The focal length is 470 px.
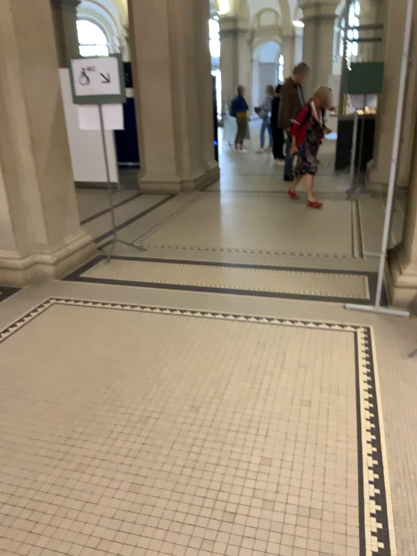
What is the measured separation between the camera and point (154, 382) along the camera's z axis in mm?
2545

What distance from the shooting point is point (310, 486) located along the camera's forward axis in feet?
6.05

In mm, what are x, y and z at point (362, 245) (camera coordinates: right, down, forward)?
(1489, -300, 4535)

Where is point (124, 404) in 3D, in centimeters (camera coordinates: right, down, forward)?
(-43, 65, 237)

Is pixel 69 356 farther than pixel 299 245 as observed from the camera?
No

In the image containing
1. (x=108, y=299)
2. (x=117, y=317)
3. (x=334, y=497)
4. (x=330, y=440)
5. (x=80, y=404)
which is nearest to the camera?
(x=334, y=497)

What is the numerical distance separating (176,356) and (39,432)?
89cm

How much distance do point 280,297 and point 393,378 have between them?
4.04ft

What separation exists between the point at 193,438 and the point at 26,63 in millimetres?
3185

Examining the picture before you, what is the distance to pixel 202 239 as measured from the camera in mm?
4949

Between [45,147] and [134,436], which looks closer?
[134,436]

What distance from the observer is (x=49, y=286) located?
3.91 meters

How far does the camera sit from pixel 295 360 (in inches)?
107

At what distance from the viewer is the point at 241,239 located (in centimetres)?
490

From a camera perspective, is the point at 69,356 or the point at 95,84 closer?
the point at 69,356

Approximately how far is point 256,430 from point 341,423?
0.40 meters

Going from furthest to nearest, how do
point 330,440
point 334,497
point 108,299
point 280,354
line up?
point 108,299 > point 280,354 > point 330,440 > point 334,497

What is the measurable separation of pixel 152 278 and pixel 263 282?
0.96 metres

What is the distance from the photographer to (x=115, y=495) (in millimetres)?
1829

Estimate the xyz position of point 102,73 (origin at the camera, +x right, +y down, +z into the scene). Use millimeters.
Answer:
(-943, -1780, 4105)

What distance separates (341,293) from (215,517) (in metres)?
2.28

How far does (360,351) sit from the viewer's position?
2773 millimetres

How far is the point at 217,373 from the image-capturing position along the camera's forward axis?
8.57 feet
